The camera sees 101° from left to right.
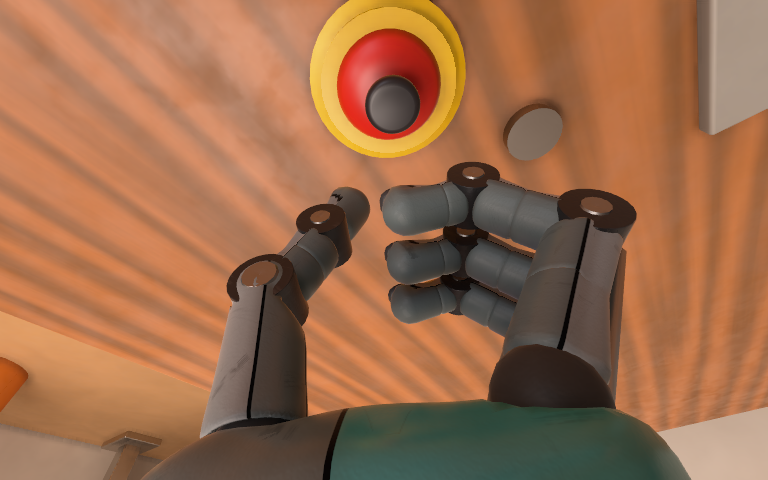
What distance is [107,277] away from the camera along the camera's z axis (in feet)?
1.06

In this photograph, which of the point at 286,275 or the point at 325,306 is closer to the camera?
the point at 286,275

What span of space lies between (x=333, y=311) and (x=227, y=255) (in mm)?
134

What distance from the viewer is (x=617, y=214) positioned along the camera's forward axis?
0.07m

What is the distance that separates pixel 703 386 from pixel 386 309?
2.095 ft

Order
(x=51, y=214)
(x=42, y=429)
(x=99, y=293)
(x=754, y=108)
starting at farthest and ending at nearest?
(x=42, y=429)
(x=99, y=293)
(x=51, y=214)
(x=754, y=108)

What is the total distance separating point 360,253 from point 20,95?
0.870 feet

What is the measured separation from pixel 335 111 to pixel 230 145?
87 mm

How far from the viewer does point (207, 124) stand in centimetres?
22.9

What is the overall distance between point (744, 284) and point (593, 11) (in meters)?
0.41

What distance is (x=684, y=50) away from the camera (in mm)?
214

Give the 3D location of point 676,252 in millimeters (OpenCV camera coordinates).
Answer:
(315, 13, 343)

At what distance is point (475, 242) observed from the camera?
0.09m

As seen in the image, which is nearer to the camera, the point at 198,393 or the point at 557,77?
the point at 557,77

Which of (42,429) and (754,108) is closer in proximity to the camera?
(754,108)

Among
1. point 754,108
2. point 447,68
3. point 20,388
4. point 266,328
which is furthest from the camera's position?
point 20,388

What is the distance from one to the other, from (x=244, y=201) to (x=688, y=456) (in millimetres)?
1708

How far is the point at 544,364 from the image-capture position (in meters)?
0.04

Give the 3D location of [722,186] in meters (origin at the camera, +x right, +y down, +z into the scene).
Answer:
(0.307, -0.048, 0.289)

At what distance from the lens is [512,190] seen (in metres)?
0.07

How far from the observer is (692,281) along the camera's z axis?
37.7 cm

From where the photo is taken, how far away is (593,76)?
0.726ft

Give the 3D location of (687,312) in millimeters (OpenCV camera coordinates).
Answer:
(399, 95, 419)
